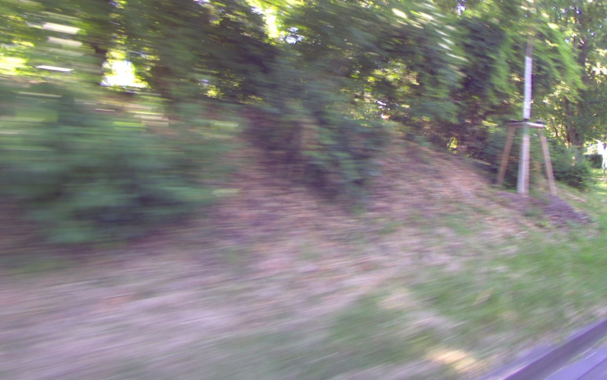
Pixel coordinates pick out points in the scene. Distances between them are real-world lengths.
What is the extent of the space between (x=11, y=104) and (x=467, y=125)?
403 inches

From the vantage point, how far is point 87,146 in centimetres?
316

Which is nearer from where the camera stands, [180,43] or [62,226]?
[62,226]

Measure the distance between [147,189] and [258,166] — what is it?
2108 mm

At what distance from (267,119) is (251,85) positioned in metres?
1.66

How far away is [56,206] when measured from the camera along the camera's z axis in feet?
10.8

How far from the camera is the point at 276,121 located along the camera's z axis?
572 cm

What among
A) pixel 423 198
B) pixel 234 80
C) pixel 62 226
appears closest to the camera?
pixel 62 226

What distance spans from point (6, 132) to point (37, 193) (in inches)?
19.9

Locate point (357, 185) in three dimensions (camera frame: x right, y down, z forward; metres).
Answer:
(0.66, -0.05, 5.80)

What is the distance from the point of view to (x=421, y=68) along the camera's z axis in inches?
364

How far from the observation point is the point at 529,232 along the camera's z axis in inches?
247

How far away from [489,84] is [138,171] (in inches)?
272

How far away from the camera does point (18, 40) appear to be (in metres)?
5.70

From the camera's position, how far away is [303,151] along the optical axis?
5287mm

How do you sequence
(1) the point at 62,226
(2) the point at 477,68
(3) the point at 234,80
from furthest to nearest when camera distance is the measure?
1. (2) the point at 477,68
2. (3) the point at 234,80
3. (1) the point at 62,226

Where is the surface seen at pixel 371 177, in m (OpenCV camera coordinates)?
(0.88, -0.16, 6.10)

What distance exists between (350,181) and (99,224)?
282 centimetres

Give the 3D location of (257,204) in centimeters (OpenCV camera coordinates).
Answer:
(-48, 15, 503)

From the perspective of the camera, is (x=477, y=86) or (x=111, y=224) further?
(x=477, y=86)

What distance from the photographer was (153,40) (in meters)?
6.09

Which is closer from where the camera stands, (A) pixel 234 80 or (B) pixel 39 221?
(B) pixel 39 221

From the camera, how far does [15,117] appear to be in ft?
9.53
